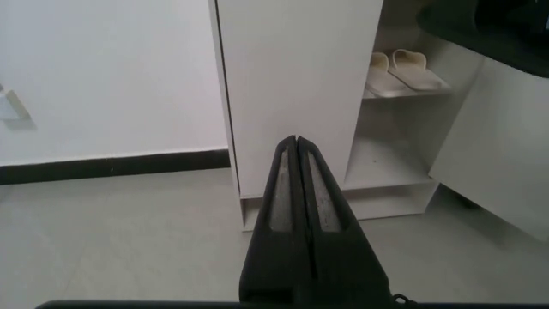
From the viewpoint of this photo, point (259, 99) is 0.445 m away.
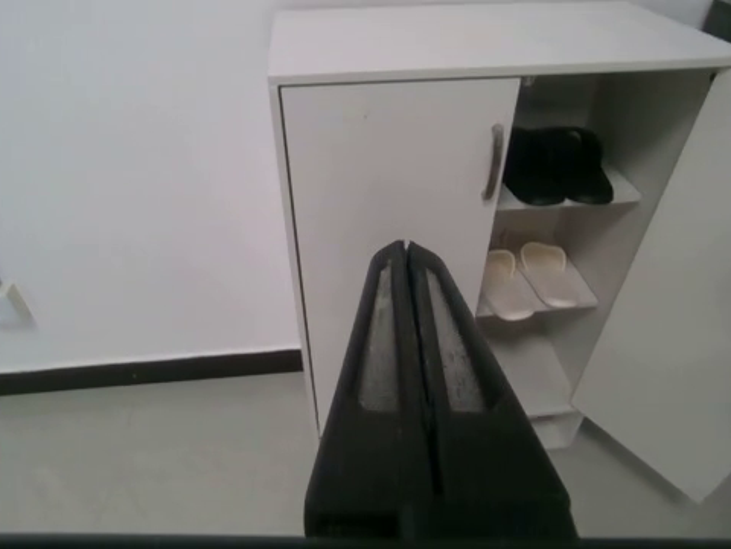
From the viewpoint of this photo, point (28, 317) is 0.906 m away.
